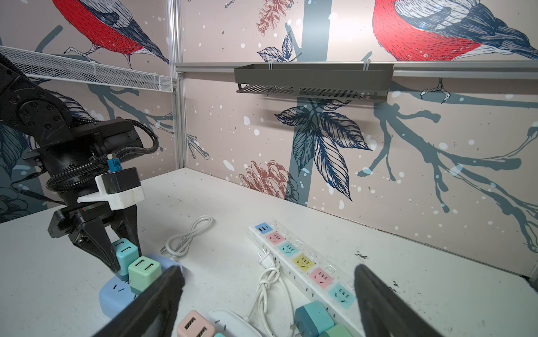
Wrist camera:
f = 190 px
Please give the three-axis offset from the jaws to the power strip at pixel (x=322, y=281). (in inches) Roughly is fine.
Move 4in to the right, 9in down and 6in forward.
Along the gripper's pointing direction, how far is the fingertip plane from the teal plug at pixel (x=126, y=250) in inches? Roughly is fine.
6in from the fingertips.
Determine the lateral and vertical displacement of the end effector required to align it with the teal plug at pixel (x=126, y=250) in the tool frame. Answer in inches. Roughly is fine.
The alignment correction needed for the teal plug at pixel (x=126, y=250) in the gripper's own frame is 8in to the left and 6in down.
